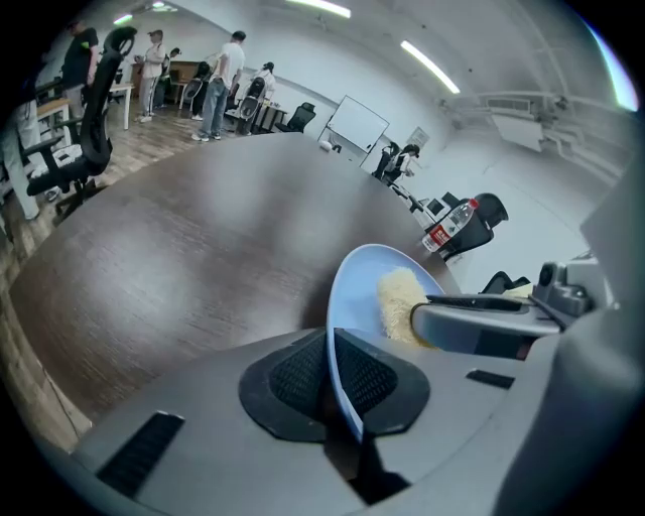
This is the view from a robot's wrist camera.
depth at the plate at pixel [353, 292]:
14.7 cm
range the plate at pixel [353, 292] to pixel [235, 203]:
16.9 cm
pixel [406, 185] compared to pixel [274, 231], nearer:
pixel [274, 231]
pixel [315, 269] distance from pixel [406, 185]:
442.5 cm
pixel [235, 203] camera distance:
16.2 cm
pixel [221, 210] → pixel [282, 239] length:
7.7 cm
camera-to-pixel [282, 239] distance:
16.6 cm
